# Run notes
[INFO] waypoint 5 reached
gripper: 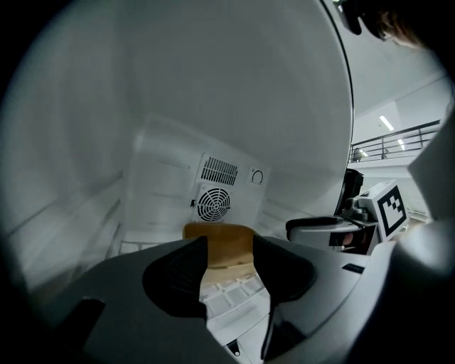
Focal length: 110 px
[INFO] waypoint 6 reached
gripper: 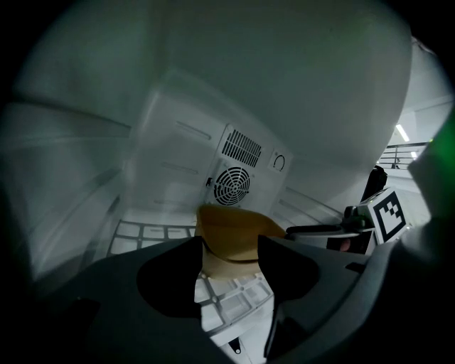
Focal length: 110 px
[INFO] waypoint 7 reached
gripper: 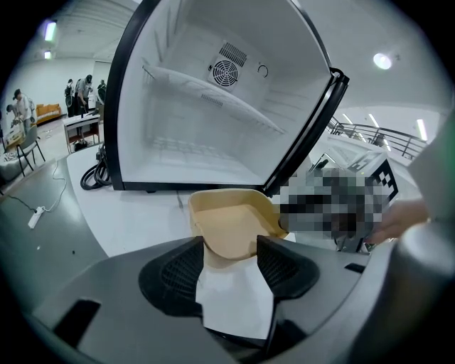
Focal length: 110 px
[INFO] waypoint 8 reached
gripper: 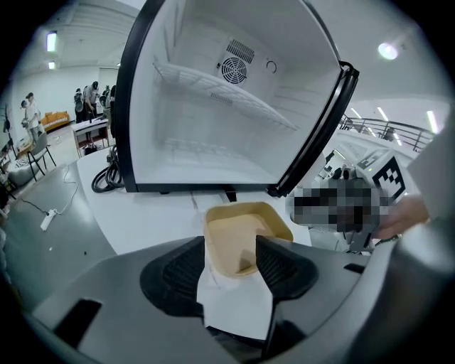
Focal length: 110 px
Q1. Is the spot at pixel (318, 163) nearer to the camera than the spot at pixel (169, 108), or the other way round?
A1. The spot at pixel (169, 108)

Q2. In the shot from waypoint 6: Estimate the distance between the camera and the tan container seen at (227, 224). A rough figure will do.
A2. 0.15 m

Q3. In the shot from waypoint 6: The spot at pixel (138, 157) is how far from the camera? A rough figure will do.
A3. 0.11 m

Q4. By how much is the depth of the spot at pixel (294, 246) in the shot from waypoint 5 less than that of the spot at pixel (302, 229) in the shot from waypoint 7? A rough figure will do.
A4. 0.06 m

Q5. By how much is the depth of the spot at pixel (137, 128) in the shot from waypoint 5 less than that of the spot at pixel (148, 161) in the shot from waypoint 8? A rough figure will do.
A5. 0.05 m

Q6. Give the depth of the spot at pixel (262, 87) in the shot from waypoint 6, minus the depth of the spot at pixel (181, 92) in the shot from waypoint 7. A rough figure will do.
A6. -0.13 m

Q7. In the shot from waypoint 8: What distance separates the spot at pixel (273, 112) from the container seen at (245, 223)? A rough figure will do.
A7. 0.26 m

